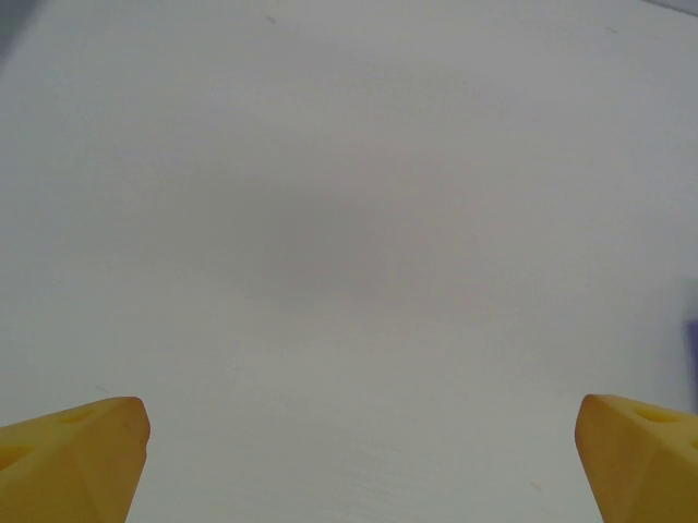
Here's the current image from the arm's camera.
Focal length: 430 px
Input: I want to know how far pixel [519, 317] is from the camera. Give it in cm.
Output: approximately 27.4 cm
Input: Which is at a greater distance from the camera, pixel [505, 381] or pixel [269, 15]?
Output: pixel [269, 15]
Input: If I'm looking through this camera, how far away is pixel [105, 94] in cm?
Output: approximately 27.5 cm
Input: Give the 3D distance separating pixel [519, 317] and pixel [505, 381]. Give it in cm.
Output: approximately 4.3 cm
